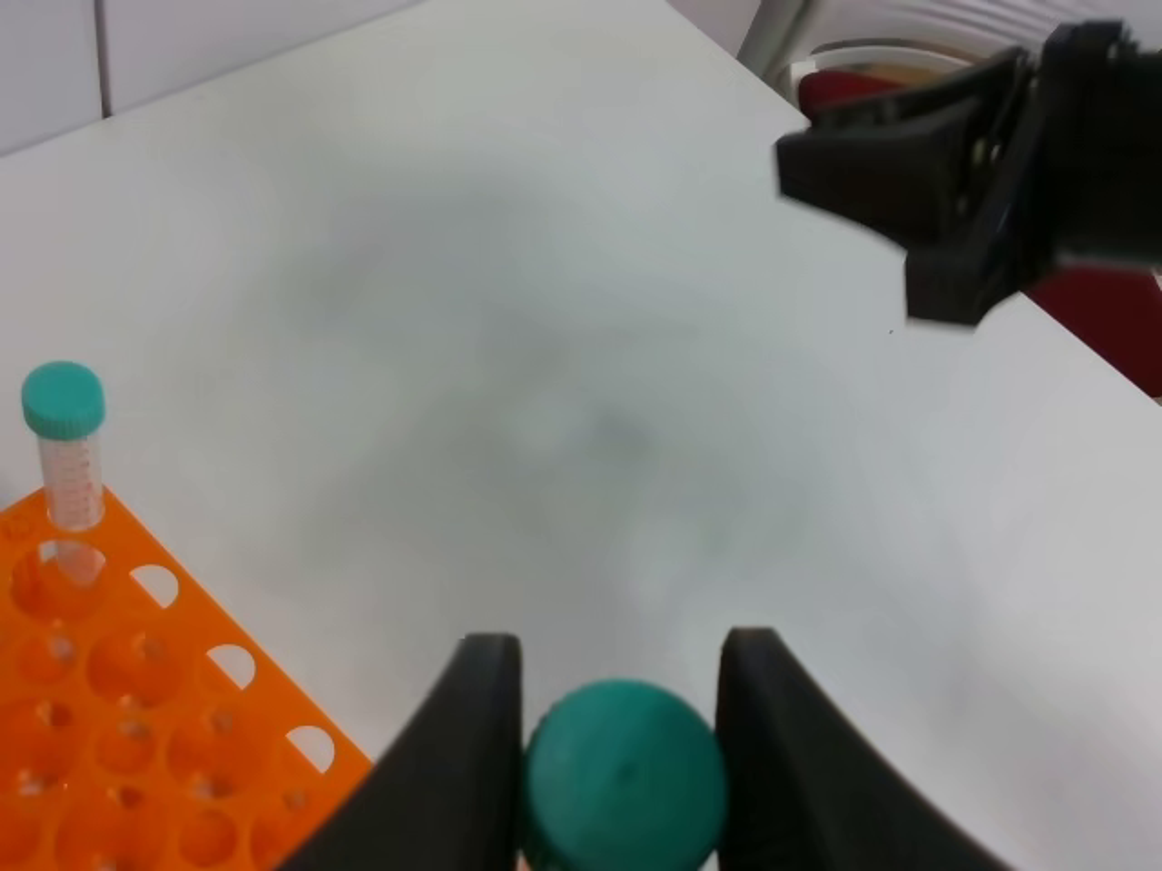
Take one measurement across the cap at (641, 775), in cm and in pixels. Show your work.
Actual size ≈ 2.0 cm
Endpoints: (523, 775), (725, 775)
Apparent size = 725 - 523 = 202 px
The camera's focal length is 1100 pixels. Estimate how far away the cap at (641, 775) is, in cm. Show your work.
Depth = focal length × actual size / apparent size = 1100 × 2.0 / 202 = 10.9 cm
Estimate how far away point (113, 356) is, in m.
0.43
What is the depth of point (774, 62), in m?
1.21
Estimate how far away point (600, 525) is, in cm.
45.9
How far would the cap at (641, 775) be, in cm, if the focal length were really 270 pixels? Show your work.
Depth = focal length × actual size / apparent size = 270 × 2.0 / 202 = 2.7 cm
